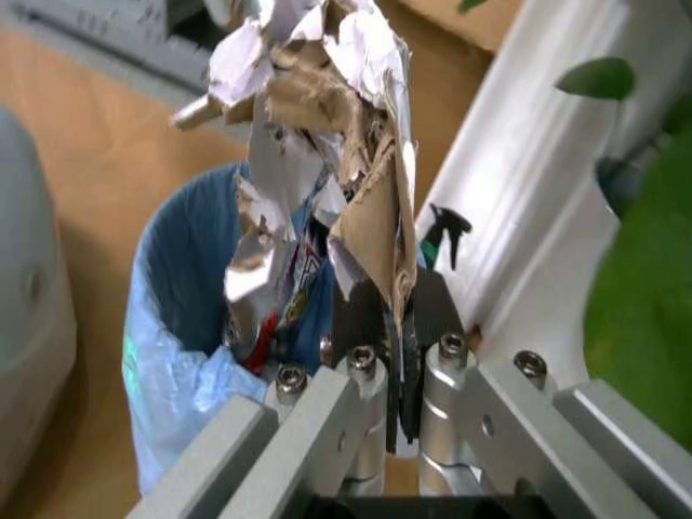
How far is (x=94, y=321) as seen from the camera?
0.55 m

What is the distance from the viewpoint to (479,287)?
731 millimetres

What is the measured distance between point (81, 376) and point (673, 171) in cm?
65.7

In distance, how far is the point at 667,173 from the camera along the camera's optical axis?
0.659ft

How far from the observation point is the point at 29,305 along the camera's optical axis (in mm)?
336

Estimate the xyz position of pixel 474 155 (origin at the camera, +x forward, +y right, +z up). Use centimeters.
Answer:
(69.9, 26.3, 15.7)

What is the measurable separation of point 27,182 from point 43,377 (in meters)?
0.15

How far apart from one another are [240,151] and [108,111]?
31.3cm

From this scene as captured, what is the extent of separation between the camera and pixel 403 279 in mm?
118

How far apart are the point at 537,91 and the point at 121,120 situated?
89.7 centimetres

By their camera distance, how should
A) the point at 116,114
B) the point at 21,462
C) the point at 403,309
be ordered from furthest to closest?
the point at 116,114, the point at 21,462, the point at 403,309

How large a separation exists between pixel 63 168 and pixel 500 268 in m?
0.90

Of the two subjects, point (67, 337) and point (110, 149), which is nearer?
point (67, 337)

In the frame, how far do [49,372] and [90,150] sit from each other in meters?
0.52

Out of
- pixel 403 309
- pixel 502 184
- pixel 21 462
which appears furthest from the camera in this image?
pixel 502 184

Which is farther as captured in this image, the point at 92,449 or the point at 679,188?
the point at 92,449

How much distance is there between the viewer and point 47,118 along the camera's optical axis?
0.78 metres

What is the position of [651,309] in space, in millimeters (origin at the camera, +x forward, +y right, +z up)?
(211, 188, -23)

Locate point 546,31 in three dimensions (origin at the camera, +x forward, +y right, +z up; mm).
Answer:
(568, 333, 279)

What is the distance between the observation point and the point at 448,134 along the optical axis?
0.87m

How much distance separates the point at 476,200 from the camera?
2.319 ft

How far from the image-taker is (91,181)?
713 millimetres
